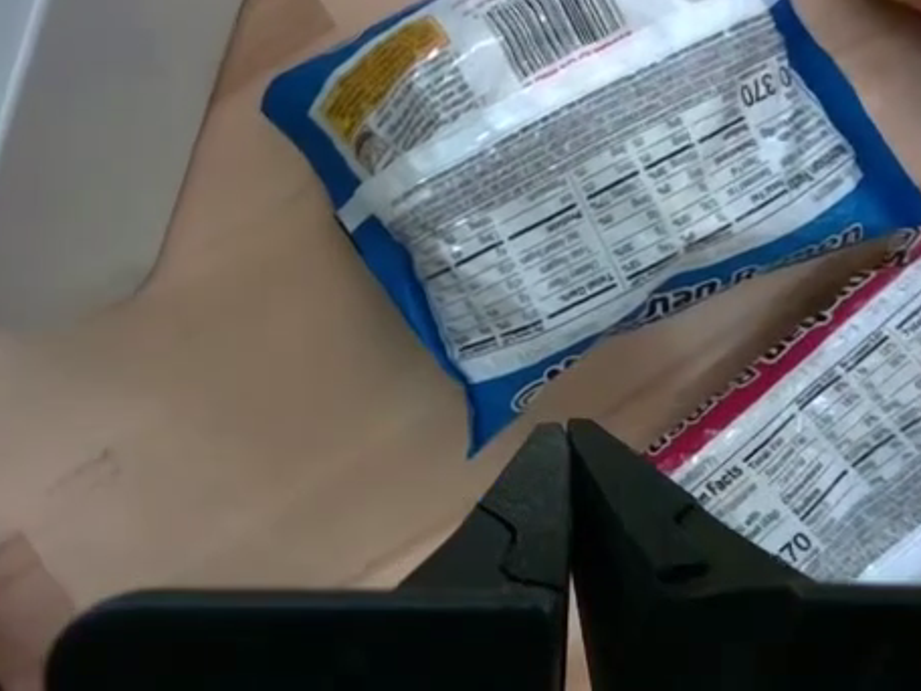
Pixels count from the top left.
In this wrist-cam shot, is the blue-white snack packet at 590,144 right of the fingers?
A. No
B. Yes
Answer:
B
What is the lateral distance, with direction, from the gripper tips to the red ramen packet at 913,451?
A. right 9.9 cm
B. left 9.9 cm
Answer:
A
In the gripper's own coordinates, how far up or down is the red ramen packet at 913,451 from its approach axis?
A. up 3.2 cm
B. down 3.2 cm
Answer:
B
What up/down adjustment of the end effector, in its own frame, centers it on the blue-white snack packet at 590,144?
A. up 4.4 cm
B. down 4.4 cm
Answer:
A
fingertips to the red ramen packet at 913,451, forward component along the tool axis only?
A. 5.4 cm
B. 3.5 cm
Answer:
A
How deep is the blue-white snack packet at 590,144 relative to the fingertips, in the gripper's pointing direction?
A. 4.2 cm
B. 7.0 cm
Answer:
B
